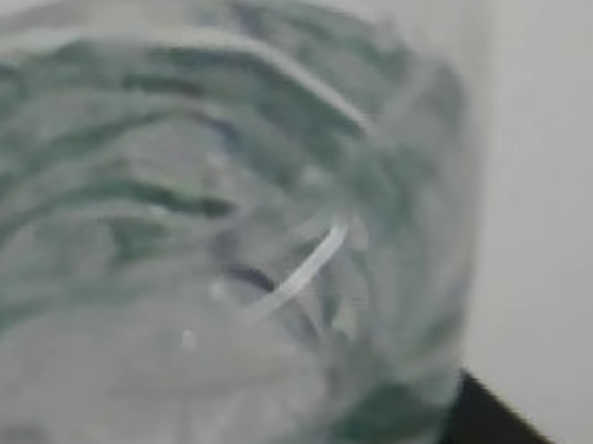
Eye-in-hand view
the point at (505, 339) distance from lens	8.4 inches
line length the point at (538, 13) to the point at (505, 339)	4.8 inches
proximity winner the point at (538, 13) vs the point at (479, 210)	the point at (479, 210)
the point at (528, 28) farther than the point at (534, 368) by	3.4 inches
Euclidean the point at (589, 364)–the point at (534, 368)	0.4 inches
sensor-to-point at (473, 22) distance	11.8 inches
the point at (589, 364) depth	8.2 inches
